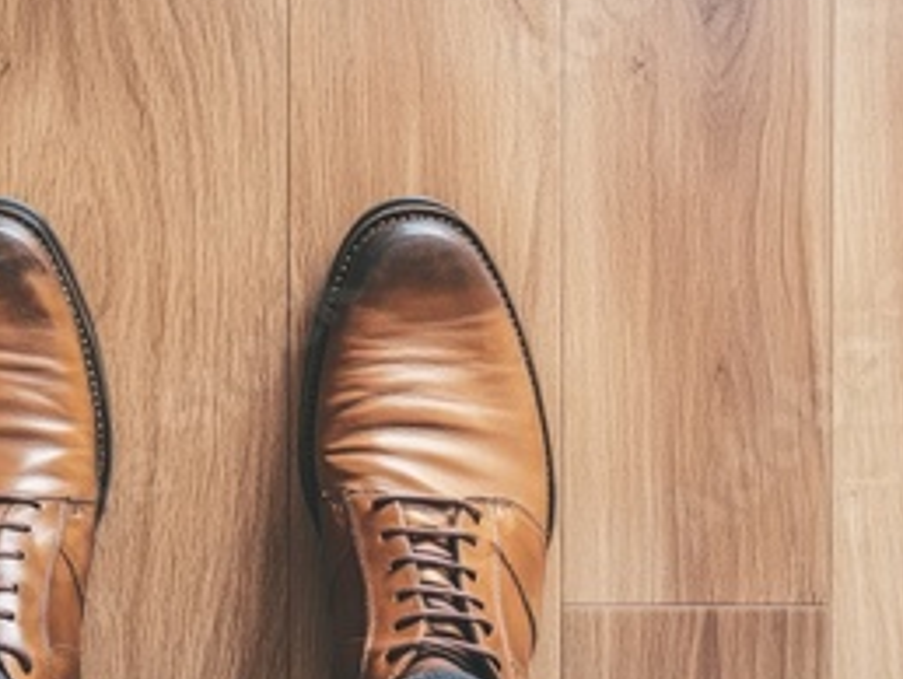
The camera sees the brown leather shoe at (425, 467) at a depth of 88.2 cm.
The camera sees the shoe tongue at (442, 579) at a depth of 86.3 cm.
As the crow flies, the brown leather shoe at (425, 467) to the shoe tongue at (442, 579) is 5.4 cm.
